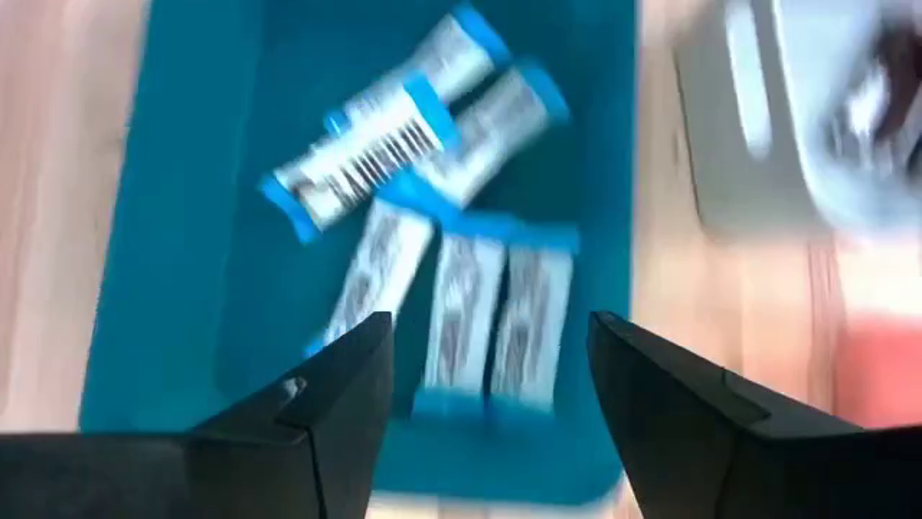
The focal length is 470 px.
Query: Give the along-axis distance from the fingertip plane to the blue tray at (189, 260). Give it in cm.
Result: 9.3
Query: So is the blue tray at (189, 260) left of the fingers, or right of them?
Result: left
